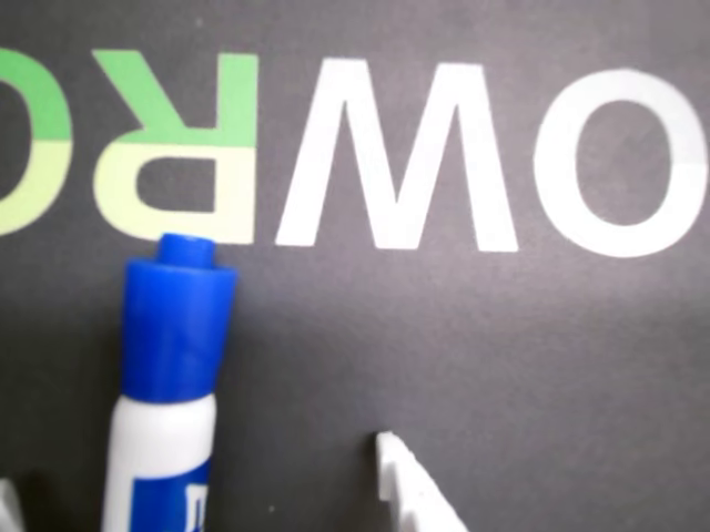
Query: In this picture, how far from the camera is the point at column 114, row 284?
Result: Roughly 8.2 cm.
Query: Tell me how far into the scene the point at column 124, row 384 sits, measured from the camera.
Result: Roughly 6.7 cm.
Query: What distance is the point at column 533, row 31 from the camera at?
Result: Roughly 8.1 cm.
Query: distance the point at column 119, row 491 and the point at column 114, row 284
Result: Roughly 4.0 cm.
